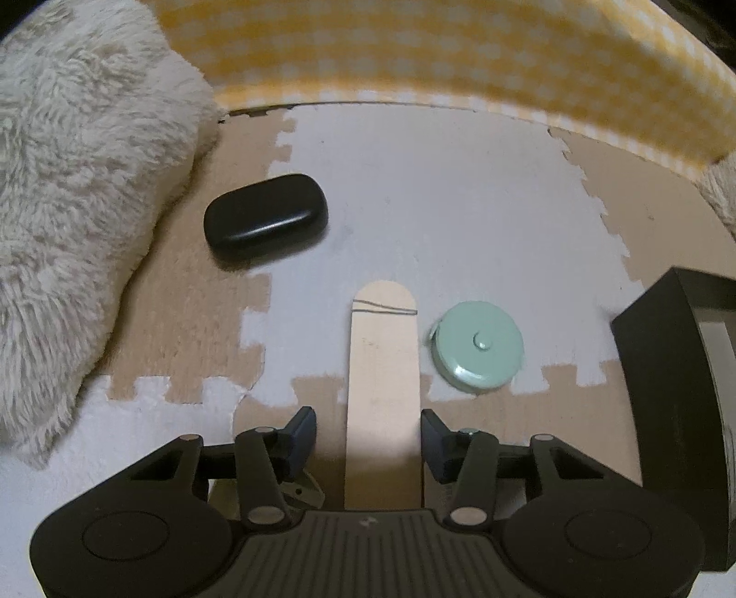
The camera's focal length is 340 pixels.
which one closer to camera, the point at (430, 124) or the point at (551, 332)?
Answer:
The point at (551, 332) is in front.
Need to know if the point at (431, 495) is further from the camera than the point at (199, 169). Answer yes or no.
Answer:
no
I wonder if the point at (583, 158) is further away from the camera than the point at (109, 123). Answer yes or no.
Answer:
yes
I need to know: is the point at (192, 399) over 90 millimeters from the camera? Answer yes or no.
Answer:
yes
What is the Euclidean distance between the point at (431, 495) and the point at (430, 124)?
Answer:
That's roughly 314 millimeters.
